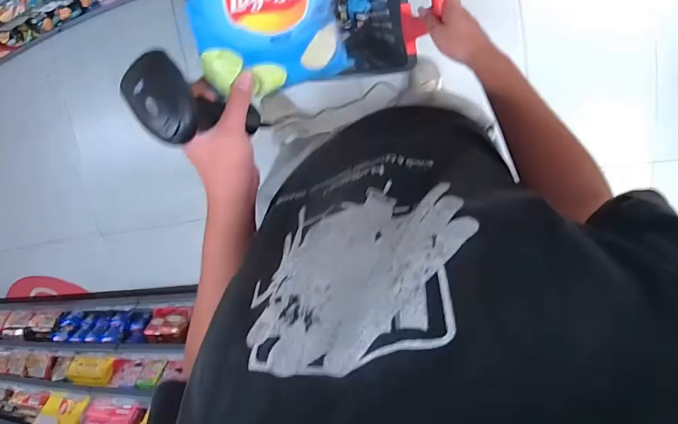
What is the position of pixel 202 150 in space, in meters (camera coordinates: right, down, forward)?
(-0.132, -0.060, 0.403)

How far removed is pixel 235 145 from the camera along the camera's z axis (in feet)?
1.331

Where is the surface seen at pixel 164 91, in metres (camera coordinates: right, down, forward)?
(-0.155, -0.108, 0.352)

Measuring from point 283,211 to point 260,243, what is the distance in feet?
0.152

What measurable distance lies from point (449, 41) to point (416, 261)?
1.194ft

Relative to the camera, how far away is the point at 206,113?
0.413 metres

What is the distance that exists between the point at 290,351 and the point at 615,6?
1584mm

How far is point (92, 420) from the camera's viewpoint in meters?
1.136

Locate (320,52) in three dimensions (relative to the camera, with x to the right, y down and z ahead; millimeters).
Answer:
(-18, -160, 414)

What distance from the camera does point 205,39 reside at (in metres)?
0.356

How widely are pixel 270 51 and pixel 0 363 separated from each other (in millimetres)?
2047

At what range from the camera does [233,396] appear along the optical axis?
0.238 m

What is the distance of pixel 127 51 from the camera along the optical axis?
135.8cm

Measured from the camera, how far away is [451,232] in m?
0.272

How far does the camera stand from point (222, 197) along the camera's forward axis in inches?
16.41

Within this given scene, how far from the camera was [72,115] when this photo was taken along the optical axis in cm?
147.9
